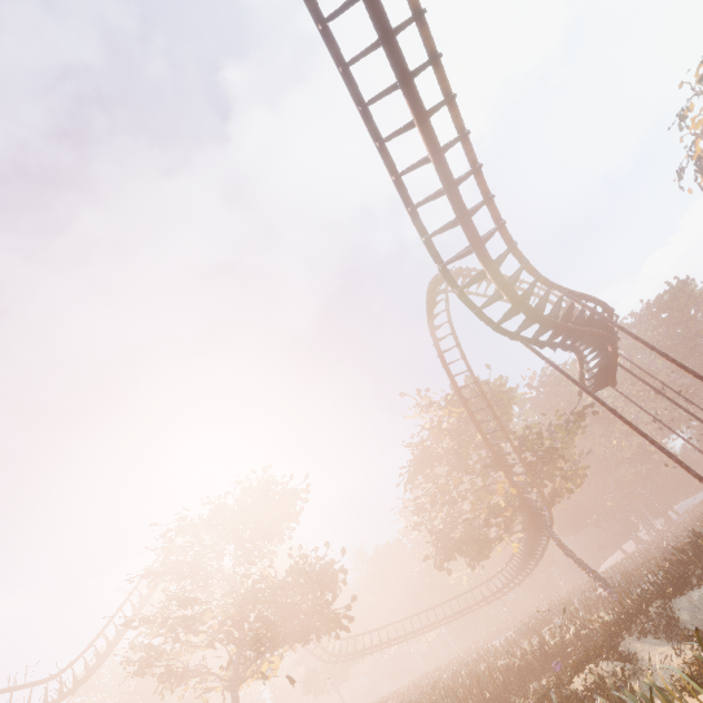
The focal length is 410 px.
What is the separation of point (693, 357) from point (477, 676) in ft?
221

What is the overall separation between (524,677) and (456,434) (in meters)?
15.7

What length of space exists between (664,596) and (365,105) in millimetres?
19903

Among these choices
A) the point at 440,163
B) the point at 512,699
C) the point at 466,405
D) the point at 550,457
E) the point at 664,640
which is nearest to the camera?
the point at 440,163

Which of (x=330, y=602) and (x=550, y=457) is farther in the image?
(x=550, y=457)

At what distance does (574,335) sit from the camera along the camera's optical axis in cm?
1474

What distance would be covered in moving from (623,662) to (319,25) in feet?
66.7

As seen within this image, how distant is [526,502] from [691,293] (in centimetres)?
5803

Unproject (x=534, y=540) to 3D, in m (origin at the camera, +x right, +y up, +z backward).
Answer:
(15.06, -15.48, -32.48)

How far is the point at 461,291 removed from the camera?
13.0m

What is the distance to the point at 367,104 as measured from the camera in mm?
10327

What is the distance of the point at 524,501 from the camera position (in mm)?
28266

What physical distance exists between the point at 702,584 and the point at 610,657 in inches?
208

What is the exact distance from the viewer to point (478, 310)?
42.4 ft

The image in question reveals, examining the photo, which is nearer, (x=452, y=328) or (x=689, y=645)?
(x=689, y=645)

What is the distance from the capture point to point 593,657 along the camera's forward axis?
13.8 meters

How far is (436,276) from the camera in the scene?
30.8 m

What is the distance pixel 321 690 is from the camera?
4902 centimetres

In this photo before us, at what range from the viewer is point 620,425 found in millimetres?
72598

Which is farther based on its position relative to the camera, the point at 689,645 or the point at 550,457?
the point at 550,457

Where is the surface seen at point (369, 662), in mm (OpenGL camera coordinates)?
(3705, -57552, -74790)

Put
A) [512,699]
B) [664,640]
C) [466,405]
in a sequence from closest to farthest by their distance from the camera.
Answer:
[664,640]
[512,699]
[466,405]

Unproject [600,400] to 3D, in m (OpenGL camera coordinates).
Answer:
(7.67, -1.52, -12.18)
